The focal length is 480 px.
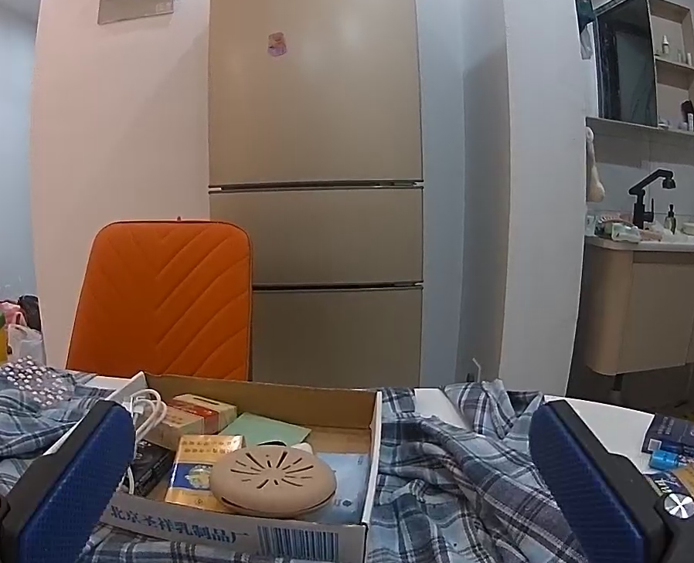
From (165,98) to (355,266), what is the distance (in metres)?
0.995

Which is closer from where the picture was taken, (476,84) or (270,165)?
(270,165)

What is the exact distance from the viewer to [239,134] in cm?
108.2

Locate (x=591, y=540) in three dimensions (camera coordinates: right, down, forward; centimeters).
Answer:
(4.9, 5.2, 7.5)

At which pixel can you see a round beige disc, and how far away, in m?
[273, 479], 0.282 m

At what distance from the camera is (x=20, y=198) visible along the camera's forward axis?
2.917 m

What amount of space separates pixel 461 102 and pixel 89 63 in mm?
1422

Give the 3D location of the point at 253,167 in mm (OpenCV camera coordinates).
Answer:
(-224, -273, 1098)

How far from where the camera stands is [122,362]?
0.756 m

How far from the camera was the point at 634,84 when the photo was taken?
1.486 meters

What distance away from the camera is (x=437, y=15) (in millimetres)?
1509

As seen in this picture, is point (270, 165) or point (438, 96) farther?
point (438, 96)

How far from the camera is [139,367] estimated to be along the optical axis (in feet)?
2.469

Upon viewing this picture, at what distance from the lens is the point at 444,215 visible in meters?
1.657

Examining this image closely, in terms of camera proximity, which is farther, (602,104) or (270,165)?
(602,104)

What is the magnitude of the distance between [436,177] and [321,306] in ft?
2.416

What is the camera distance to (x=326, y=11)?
3.368ft

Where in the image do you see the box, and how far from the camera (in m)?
(250, 533), 0.260 m

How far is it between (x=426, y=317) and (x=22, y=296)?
9.205 feet
